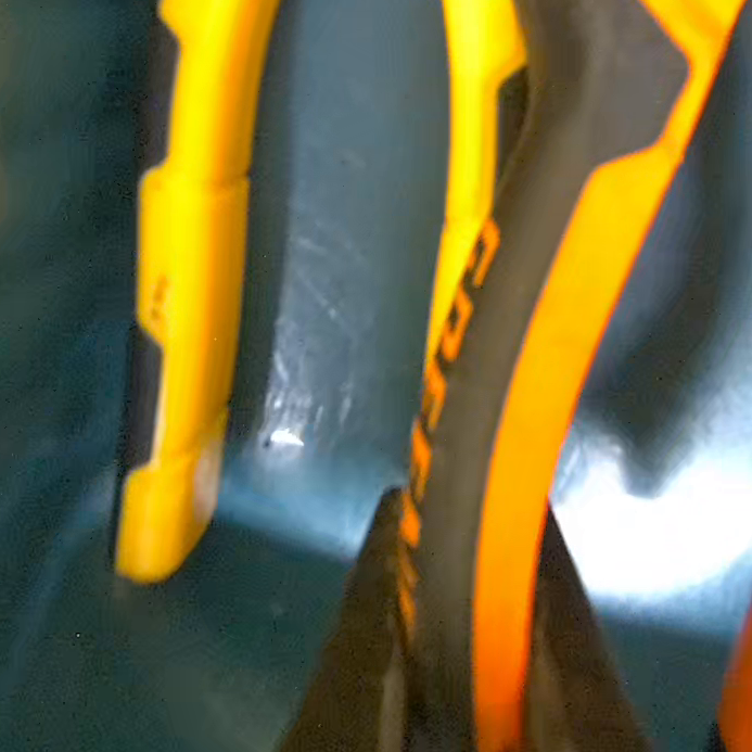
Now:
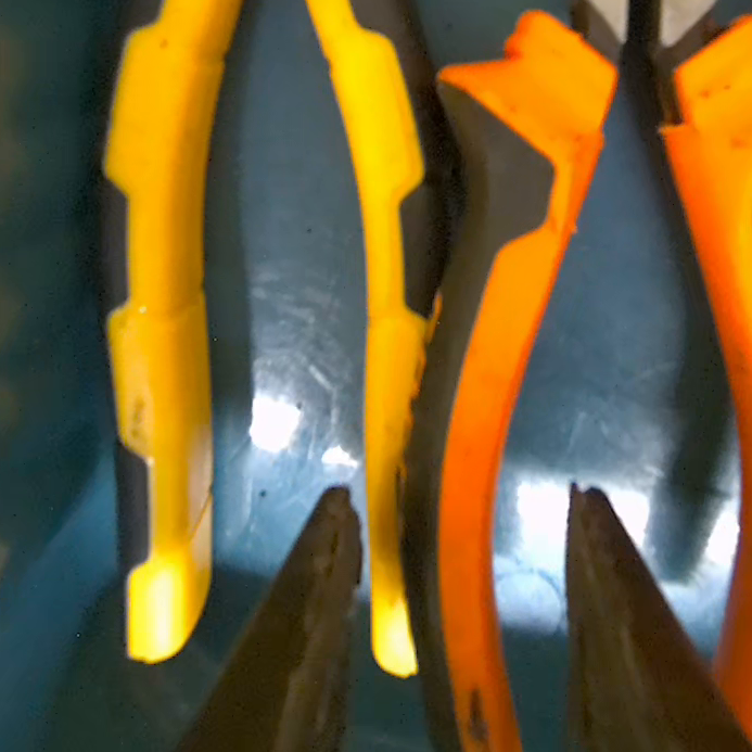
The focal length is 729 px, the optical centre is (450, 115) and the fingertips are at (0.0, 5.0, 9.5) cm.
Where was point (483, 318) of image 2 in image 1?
[563, 259]
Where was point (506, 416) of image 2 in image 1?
[576, 391]
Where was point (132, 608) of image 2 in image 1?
[127, 516]
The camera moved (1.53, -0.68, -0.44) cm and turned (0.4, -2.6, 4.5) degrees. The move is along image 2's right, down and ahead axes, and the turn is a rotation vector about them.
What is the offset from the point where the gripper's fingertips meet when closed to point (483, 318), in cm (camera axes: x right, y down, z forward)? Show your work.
Same point in image 1: (563, 259)
Lens distortion: small
Without the rotation = (563, 259) rotated by (-0.4, 2.6, -4.5) degrees = (609, 255)
Shift in x = 609 − 483 = 126 px
Pixels from centre = 609 − 450 = 159 px
Depth = (focal length × move right − pixels from centre × move ahead) ÷ shift = (729 × 1.53 − 159 × (-0.44)) ÷ 126 = (1115.37 − (-69.96)) ÷ 126 = 1185.33 ÷ 126 = 9.4 cm
Right of the camera = (x − centre x) × depth ÷ focal length = (483 − 450) × 9.4 ÷ 729 = 0.4 cm
Down from the camera = (y − centre y) × depth ÷ focal length = (318 − 115) × 9.4 ÷ 729 = 2.6 cm
From the fingertips = (right, down, depth) − fingertips = (0.4, 2.6, 9.4) − (0.0, 5.0, 9.5) = (0.4, -2.4, -0.1) cm
Between the fingers? no
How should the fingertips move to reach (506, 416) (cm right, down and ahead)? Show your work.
Same point in image 1: (576, 391)
Lens distortion: small
Without the rotation = (576, 391) rotated by (-0.4, 2.6, -4.5) degrees = (633, 387)
Shift in x = 633 − 506 = 127 px
Pixels from centre = 633 − 450 = 183 px
Depth = (focal length × move right − pixels from centre × move ahead) ÷ shift = (729 × 1.53 − 183 × (-0.44)) ÷ 127 = (1115.37 − (-80.52)) ÷ 127 = 1195.89 ÷ 127 = 9.4 cm
Right of the camera ≈ 0.7 cm
Down from the camera ≈ 3.7 cm
From the fingertips = (right, down, depth) − fingertips = (0.7, 3.7, 9.4) − (0.0, 5.0, 9.5) = (0.7, -1.3, -0.1) cm
Between the fingers? maybe
